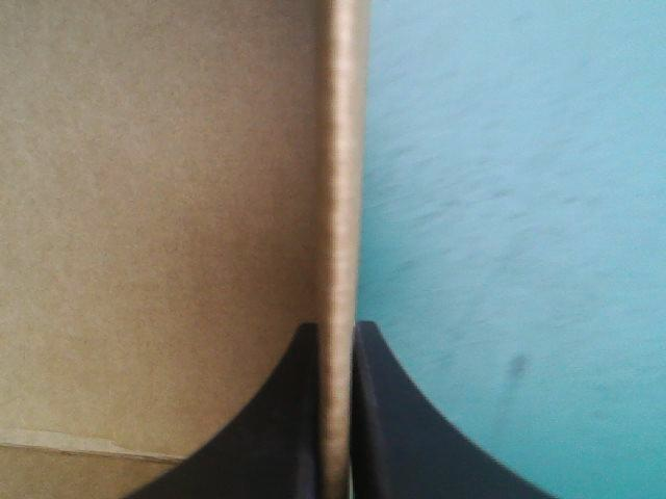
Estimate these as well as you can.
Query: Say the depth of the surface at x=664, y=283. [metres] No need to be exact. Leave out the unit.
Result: 0.23
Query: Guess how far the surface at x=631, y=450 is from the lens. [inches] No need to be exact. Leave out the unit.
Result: 9
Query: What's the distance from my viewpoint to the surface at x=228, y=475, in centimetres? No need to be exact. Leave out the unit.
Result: 6
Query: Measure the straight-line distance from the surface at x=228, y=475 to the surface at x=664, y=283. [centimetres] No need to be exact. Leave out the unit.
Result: 23
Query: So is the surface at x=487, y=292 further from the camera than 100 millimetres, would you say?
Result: yes
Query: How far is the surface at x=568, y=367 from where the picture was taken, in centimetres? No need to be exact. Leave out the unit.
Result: 23
